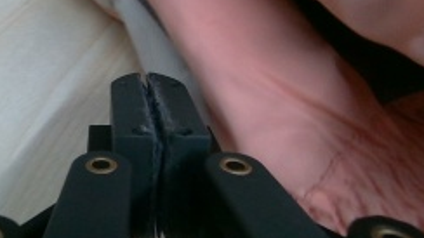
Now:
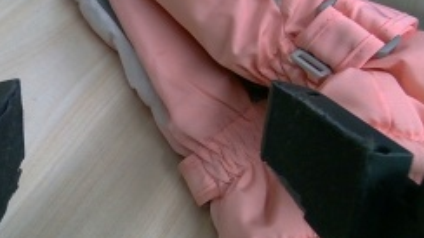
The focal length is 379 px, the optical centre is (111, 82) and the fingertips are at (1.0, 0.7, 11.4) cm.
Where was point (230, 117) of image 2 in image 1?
[345, 143]
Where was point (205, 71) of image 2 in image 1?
[293, 50]
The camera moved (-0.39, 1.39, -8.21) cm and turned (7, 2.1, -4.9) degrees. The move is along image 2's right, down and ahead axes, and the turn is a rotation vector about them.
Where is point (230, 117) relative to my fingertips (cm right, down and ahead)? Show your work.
Match in image 1: (345, 143)
Lens distortion: small
Corrected for the turn = (345, 143) rotated by (-7, -2.1, 4.9) degrees = (325, 209)
Shift in x = 325 - 230 = 95 px
Pixels from centre = 325 - 111 = 214 px
Depth = (focal length * move right - pixels from centre * move ahead) / shift = (379 * (-0.39) - 214 * (-8.21)) / 95 = (-147.81 - (-1756.94)) / 95 = 1609.13 / 95 = 16.9 cm
Right of the camera = (x - centre x) * depth / focal length = (230 - 111) * 16.9 / 379 = 5.3 cm
Down from the camera = (y - centre y) * depth / focal length = (117 - 82) * 16.9 / 379 = 1.6 cm
Offset = (right, down, depth) - fingertips = (5.3, 1.6, 16.9) - (1.0, 0.7, 11.4) = (4.3, 0.9, 5.5) cm
Between the fingers? no
